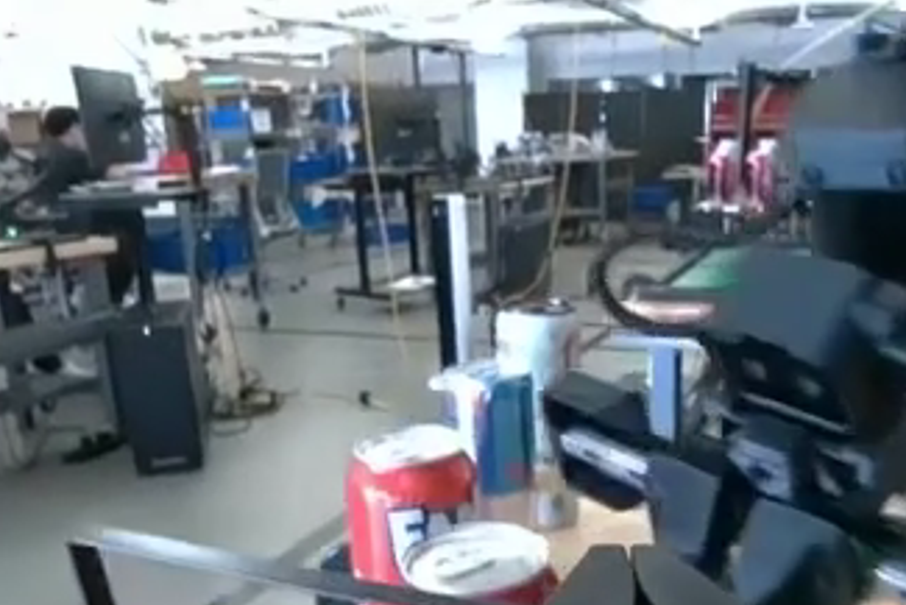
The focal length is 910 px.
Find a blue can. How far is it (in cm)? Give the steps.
Position in the image: (483, 391)
Opposite edges: (472, 364), (527, 489)
Apparent size = sqrt((527 - 472)**2 + (489 - 364)**2) = 137 px
Real size ~ 8.1 cm
Depth = focal length * real size / apparent size = 910 * 8.1 / 137 = 53.8 cm
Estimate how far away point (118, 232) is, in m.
3.65
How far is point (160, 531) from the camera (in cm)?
288.6
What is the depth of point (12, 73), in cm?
463.9
